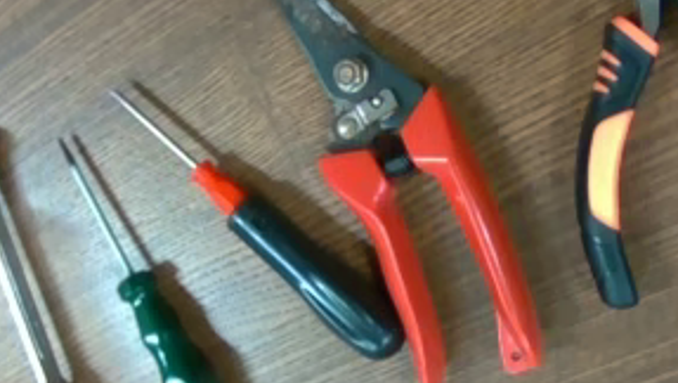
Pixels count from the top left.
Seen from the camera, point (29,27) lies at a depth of 0.32 m.
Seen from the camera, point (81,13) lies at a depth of 0.31 m.
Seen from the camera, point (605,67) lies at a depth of 0.24 m.
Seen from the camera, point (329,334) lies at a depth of 0.29 m.
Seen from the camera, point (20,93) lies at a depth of 0.32 m.
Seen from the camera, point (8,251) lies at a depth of 0.33 m.
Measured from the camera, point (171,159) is 0.30 m away.
